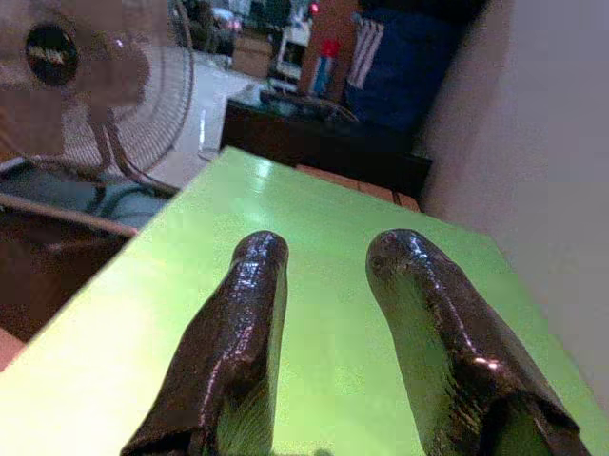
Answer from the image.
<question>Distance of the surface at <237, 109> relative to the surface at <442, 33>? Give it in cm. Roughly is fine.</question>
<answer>59</answer>
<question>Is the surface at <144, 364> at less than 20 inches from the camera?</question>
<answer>yes</answer>
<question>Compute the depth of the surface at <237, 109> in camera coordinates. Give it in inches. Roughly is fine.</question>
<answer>36</answer>
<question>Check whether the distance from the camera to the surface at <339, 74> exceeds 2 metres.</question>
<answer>no</answer>
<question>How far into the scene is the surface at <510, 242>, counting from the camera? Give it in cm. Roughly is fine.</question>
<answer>58</answer>
